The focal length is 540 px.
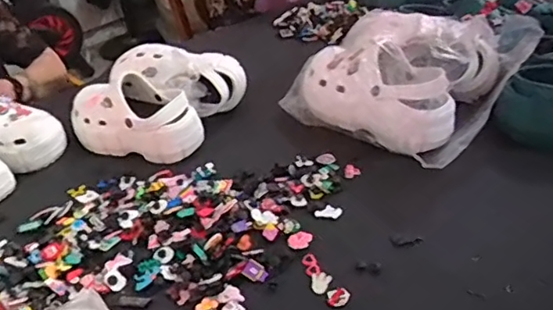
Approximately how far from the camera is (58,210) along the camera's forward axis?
76.3 cm

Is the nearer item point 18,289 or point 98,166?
point 18,289

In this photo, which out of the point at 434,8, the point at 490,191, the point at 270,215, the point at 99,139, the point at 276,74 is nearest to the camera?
the point at 270,215

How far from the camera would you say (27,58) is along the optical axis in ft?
3.912

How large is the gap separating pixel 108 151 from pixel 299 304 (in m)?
0.442

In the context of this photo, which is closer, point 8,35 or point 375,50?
point 375,50

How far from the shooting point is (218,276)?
614 millimetres

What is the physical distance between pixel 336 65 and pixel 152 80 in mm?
315

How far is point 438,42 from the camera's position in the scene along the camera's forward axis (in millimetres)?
753

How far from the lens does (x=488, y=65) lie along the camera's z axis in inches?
34.32

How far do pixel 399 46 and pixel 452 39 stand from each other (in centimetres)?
8.6

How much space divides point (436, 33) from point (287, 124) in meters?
0.273

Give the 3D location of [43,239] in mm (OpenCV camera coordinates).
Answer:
(-306, 111, 704)

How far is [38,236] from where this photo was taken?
0.709 metres

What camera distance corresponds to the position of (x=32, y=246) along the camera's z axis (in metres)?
0.693

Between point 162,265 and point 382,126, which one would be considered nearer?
point 162,265

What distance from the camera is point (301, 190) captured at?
2.406 ft

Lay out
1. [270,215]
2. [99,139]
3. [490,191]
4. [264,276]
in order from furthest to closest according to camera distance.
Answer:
[99,139], [490,191], [270,215], [264,276]

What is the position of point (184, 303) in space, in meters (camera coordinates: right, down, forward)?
(-0.102, 0.165, 0.596)

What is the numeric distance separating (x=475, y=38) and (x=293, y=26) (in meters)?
0.495

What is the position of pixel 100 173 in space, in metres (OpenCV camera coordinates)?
(-0.272, 0.029, 0.832)

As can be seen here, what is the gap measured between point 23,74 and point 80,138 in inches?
11.94

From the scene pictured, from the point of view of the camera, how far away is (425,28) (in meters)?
0.805
